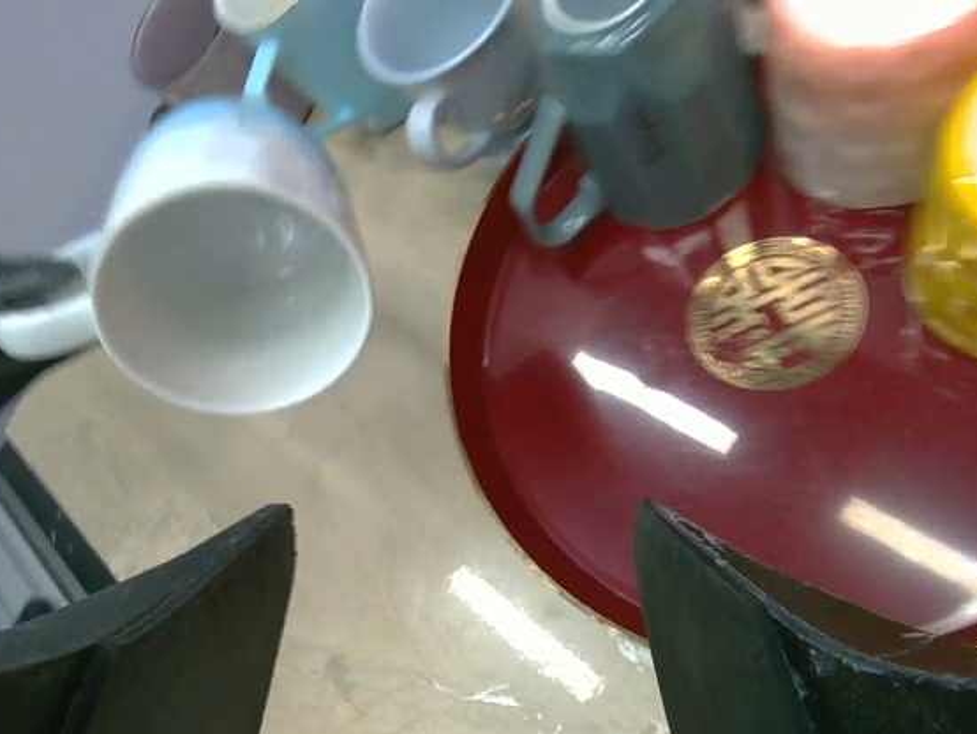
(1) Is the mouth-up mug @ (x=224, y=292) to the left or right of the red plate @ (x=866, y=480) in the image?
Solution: left
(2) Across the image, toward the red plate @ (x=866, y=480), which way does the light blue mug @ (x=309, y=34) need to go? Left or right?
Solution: right
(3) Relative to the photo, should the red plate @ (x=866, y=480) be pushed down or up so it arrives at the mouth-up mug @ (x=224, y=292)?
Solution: up
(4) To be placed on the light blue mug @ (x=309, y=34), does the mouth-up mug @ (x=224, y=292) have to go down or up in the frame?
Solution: up
